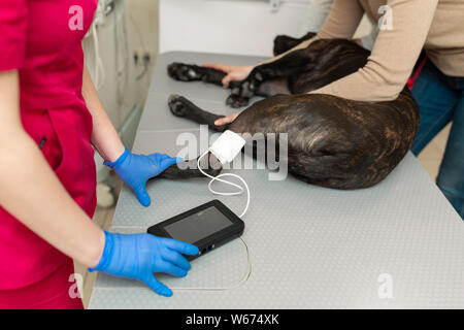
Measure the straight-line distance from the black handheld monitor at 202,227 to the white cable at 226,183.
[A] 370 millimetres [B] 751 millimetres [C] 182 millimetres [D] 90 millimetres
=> C
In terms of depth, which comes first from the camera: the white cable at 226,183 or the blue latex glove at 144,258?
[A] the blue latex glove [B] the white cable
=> A
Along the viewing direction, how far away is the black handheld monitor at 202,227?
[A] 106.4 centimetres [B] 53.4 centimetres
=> A
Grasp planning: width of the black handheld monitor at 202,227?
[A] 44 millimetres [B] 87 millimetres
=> B
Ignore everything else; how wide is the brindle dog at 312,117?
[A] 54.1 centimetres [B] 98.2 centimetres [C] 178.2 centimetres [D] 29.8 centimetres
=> D
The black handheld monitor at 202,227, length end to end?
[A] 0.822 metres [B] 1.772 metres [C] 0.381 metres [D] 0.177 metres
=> D
